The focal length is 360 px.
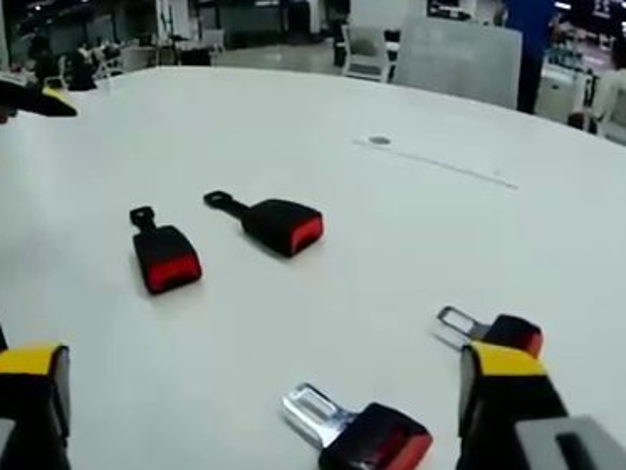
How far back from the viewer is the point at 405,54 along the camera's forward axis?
1122 mm

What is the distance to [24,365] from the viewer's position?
0.07m

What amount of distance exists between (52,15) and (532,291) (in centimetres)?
728.9

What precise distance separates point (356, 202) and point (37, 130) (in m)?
0.83

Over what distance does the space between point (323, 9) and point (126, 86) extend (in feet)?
18.20

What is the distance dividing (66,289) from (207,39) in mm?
6264

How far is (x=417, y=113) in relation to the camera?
814 millimetres

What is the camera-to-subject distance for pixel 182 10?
16.847 ft

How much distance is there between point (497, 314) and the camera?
273 mm

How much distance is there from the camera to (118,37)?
4.97 metres

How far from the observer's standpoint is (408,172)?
511mm

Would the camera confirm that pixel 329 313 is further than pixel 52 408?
Yes

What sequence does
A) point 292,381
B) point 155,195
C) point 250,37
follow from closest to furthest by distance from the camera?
1. point 292,381
2. point 155,195
3. point 250,37

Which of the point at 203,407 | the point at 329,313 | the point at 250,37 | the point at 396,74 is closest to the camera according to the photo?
the point at 203,407

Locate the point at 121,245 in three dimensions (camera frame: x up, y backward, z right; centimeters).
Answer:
(-1.5, -32.4, -19.3)

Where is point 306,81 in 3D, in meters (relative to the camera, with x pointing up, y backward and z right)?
(0.516, -1.125, -0.010)

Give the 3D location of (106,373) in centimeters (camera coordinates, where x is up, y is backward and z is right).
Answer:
(-10.0, -20.2, -13.6)

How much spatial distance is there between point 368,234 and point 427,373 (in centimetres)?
17.2

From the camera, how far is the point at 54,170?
47.3 centimetres

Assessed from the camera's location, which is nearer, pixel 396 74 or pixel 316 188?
pixel 316 188

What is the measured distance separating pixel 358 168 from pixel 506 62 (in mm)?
831

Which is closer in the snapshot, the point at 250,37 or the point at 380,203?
the point at 380,203

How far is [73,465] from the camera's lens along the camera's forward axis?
140mm
